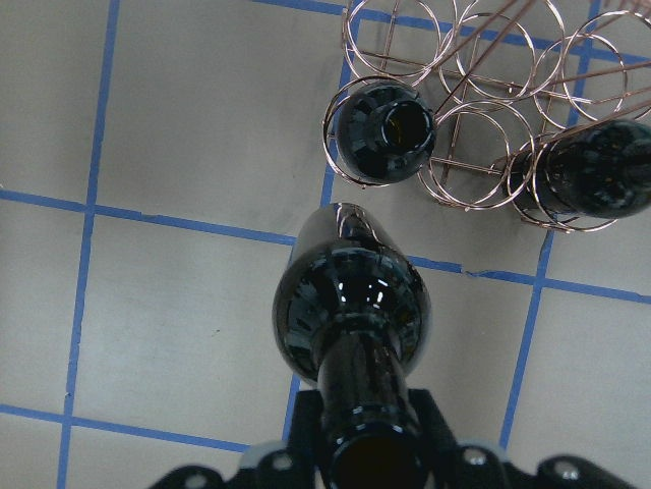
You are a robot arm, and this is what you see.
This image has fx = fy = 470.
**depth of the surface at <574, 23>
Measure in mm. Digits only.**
472

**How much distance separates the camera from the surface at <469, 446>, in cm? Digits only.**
11.7

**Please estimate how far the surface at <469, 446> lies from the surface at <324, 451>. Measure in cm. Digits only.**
3.6

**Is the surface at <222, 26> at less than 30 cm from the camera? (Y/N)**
N.

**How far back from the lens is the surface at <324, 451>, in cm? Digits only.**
11.8

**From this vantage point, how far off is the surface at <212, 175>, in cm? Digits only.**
49.1

